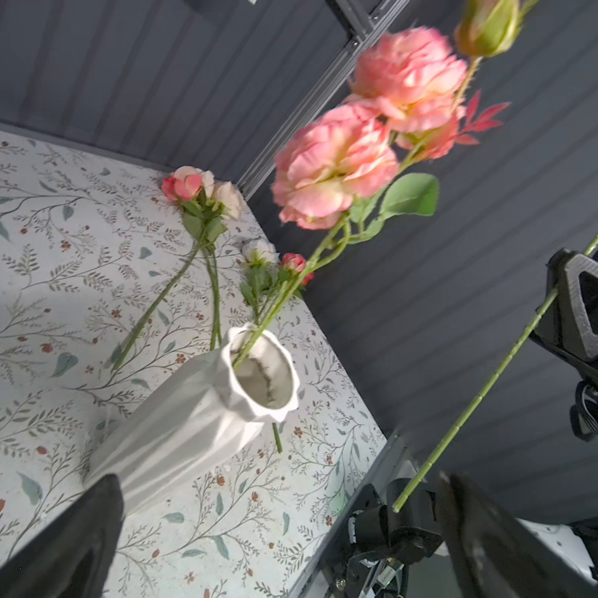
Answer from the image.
In the photo, does the white rose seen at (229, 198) lie right or left of the pink-budded flower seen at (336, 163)? Return JSON.

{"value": "left"}

Someone wants to drag the white vase to the pink-budded flower. Do they drag it right or left in the picture? Return JSON.

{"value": "right"}

In image coordinates, must the white rose move up or down to reach the white vase? Return JSON.

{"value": "down"}

relative to the camera, is the white rose farther or closer than the pink-budded flower? Return JSON.

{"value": "farther"}

Which vertical direction in the image is the white vase from the pink-budded flower? Answer up or down. Return JSON.

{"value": "down"}

I need to know whether the pink-budded flower is too wide for fingers that open to 0.03 meters. Is it? Return JSON.

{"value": true}

Would you say the white rose is closer to the viewer than the white vase, or farther from the viewer? Return JSON.

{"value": "farther"}

